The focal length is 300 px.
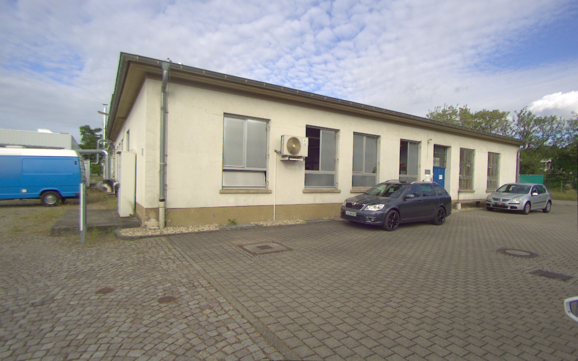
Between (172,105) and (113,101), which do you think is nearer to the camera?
(172,105)

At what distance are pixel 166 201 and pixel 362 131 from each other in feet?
26.5

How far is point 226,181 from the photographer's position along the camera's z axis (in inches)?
363

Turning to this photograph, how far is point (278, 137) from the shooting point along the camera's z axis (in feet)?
32.7

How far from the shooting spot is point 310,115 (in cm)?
1069

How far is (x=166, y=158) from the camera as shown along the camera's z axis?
26.5ft

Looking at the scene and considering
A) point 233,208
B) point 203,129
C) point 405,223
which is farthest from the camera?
point 405,223

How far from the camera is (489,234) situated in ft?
27.8

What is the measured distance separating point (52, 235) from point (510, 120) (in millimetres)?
54718

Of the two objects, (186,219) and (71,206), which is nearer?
(186,219)

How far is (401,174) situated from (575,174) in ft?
131

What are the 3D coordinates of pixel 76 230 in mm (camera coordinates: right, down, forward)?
(-5427, 1164, 7479)

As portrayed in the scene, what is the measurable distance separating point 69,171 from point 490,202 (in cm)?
2013

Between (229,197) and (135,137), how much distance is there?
135 inches

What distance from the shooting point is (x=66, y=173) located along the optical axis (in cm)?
1316

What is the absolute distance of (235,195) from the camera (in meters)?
9.24

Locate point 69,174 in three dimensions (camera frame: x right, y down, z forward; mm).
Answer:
(-9897, -332, 13202)

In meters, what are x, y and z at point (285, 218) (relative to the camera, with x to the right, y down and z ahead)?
(-0.17, 1.16, 9.89)

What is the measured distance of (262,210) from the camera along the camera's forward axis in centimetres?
974

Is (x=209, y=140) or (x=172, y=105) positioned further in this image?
(x=209, y=140)

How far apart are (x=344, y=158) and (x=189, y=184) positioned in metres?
6.03

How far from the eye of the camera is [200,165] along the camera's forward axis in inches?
339

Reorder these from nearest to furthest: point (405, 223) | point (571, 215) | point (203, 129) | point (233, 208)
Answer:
point (203, 129), point (233, 208), point (405, 223), point (571, 215)
